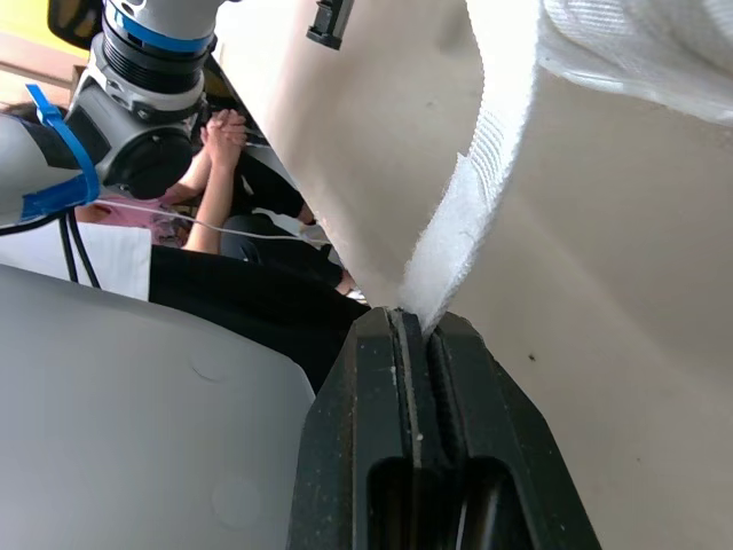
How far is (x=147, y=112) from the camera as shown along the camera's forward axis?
0.262 meters

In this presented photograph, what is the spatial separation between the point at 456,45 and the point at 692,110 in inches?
3.96

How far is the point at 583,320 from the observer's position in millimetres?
108

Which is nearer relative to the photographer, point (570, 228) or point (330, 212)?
point (570, 228)

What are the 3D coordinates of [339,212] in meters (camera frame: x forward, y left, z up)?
(0.227, 0.014, 0.034)

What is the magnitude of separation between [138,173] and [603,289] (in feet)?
0.901

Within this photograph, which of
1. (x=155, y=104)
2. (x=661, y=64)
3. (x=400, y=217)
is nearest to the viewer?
(x=661, y=64)

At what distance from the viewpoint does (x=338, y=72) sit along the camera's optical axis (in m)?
0.252

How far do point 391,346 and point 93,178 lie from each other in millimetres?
272

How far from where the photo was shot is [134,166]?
0.276 metres

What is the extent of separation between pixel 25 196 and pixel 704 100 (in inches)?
12.15

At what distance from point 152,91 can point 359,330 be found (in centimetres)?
24.5

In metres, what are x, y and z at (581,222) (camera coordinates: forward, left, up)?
(0.113, -0.055, 0.014)

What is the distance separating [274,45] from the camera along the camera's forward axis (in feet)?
1.172

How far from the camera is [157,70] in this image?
0.806ft

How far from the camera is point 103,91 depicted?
0.260 m

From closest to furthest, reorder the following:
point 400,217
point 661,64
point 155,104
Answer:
point 661,64
point 400,217
point 155,104

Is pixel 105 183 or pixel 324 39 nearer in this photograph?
pixel 324 39

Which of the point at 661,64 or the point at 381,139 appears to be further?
the point at 381,139

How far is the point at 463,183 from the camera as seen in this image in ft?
0.272

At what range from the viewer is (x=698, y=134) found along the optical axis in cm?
9.2

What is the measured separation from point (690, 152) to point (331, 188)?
0.170 m

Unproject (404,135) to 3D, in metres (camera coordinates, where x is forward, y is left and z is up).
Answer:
(0.189, -0.016, 0.061)
